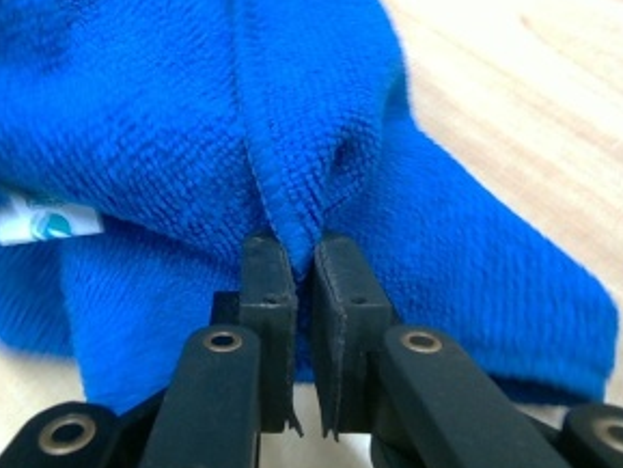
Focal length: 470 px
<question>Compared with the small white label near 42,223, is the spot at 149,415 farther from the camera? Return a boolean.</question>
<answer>False</answer>
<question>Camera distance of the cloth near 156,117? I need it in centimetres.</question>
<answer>About 9.2 centimetres.</answer>
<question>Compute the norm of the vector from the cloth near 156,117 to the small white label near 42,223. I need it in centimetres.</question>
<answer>About 3.6 centimetres.</answer>
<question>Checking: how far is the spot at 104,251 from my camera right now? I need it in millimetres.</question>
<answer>About 107 millimetres.</answer>
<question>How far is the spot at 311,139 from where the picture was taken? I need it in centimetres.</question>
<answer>About 9.8 centimetres.</answer>
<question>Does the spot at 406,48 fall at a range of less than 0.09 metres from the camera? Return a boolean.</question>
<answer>False</answer>
